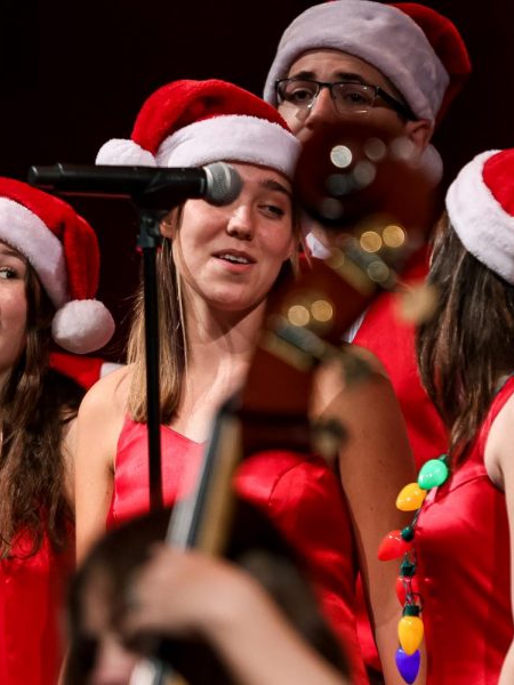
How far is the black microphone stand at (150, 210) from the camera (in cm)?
616.0
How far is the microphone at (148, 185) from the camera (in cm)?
616.0
